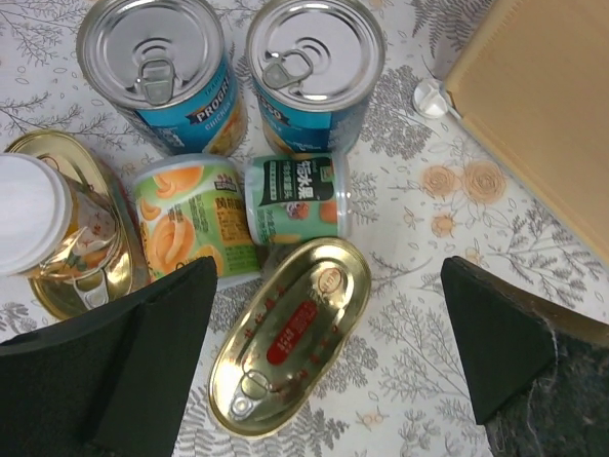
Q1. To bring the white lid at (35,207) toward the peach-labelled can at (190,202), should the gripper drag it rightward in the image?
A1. yes

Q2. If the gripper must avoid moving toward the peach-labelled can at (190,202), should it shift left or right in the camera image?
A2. right

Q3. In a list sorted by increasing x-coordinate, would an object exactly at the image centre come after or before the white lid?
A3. after

